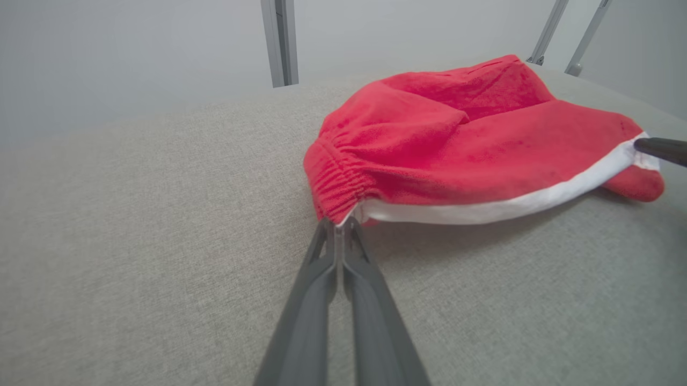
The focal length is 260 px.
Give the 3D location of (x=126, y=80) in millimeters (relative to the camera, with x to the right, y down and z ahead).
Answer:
(-419, -238, 490)

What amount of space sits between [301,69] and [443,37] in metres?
0.45

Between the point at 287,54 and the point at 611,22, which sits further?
the point at 611,22

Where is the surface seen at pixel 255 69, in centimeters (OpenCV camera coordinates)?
(-20.2, -30.6, 59.5)

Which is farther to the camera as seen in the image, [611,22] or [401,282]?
[611,22]

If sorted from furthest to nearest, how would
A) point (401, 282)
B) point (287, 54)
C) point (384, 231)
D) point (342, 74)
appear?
point (342, 74) → point (287, 54) → point (384, 231) → point (401, 282)

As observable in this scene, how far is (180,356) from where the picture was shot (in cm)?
11.6

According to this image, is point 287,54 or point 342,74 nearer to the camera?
point 287,54

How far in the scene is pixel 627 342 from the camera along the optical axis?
0.14m

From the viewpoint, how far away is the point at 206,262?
148 millimetres

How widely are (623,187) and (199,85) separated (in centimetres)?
68.8

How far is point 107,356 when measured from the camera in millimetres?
112

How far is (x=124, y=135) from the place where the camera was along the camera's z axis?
0.832 feet

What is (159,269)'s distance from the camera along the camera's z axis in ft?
0.47

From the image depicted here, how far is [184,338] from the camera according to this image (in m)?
0.12

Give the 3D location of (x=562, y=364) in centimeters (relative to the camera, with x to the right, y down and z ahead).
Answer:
(11.2, 8.3, 12.9)

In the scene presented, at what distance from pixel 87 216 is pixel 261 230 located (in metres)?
0.12

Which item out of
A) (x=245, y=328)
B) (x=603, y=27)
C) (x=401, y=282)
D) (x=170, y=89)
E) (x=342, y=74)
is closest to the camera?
(x=245, y=328)

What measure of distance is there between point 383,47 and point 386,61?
0.129 ft

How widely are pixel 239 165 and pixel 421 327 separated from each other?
0.17 m

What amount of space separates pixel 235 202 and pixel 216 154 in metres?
0.07

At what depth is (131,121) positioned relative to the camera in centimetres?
28.2

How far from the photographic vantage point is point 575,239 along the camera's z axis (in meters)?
0.18
